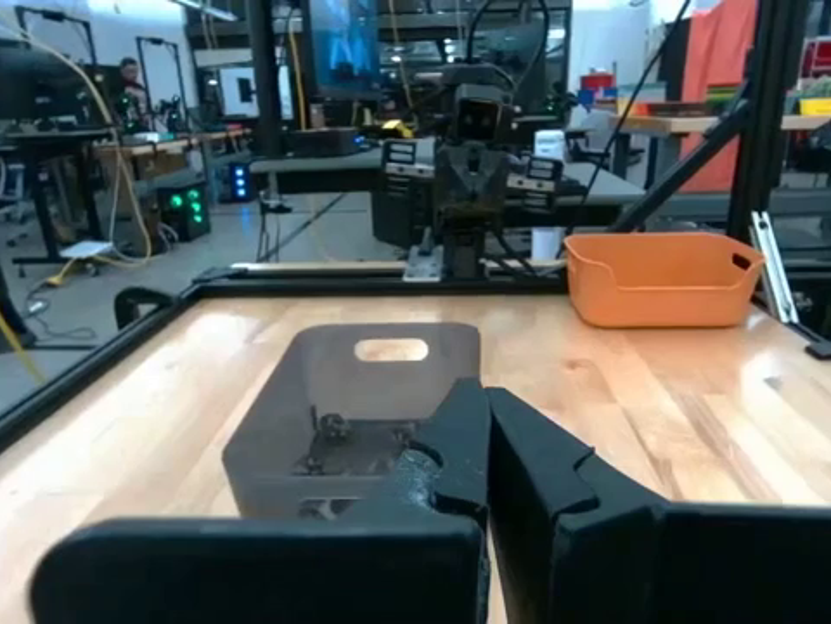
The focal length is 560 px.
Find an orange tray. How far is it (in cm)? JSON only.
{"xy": [648, 293], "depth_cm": 61.0}
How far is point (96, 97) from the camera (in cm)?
394.4
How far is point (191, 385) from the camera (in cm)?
53.8
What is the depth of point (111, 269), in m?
4.327
